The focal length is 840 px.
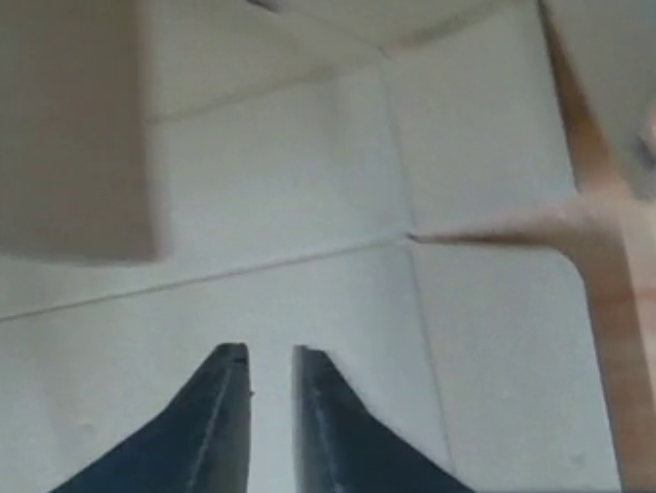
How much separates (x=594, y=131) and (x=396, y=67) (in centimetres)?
6.4

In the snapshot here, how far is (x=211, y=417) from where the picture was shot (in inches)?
4.14

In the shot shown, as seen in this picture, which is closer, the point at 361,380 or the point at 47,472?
the point at 361,380

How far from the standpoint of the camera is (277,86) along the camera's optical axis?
0.284m

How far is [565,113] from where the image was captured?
247 millimetres

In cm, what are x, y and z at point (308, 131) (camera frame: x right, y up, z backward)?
(-0.7, 3.8, -28.2)

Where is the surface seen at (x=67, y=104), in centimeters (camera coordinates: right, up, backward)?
(-4.7, 2.5, -14.7)

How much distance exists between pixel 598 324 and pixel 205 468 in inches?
7.18

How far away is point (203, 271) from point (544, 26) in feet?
0.468

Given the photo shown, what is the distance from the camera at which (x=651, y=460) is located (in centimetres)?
24.3

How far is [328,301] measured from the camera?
28.4cm

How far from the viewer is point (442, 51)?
0.855 feet

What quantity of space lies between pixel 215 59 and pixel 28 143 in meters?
0.156

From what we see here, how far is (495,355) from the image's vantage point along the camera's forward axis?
10.24 inches

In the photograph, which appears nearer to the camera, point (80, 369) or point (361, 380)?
point (361, 380)

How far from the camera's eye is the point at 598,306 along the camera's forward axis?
246 mm

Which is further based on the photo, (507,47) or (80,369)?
(80,369)

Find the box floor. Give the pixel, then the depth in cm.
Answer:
(279, 176), 28.8 cm
